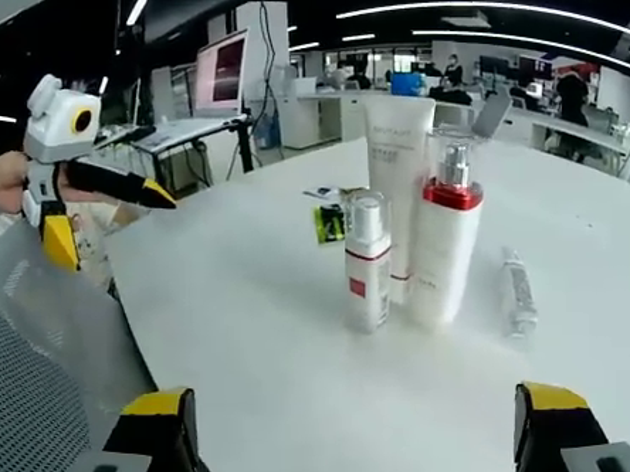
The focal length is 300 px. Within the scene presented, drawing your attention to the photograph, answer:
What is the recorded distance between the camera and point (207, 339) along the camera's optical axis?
0.861ft

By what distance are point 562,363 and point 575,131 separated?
2551mm

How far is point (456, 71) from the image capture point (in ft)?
14.799

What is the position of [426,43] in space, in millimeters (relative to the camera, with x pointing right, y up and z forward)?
(1950, 3735, 4561)

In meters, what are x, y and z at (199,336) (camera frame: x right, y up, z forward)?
(-0.115, -0.095, 0.266)

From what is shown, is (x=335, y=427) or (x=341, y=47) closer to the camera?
(x=335, y=427)

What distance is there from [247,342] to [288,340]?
0.039 meters

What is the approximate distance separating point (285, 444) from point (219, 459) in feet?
0.167

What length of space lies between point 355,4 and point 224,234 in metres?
5.558

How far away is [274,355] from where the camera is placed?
0.240 metres

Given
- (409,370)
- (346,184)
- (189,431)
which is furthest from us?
(346,184)

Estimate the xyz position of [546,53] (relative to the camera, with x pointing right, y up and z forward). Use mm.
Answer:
(3889, 3416, 3356)

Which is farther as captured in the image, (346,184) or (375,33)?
(375,33)

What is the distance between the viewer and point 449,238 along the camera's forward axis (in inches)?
7.58

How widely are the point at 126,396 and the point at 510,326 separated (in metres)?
0.358

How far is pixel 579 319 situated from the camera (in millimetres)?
208

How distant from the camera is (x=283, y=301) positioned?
0.984 feet

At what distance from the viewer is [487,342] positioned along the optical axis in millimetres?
217

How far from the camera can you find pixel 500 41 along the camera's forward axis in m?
3.937

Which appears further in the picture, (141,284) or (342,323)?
(141,284)

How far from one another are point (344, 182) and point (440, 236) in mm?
404

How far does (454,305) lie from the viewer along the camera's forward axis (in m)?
0.226

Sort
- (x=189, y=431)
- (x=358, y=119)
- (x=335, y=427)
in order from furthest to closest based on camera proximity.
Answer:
1. (x=358, y=119)
2. (x=335, y=427)
3. (x=189, y=431)
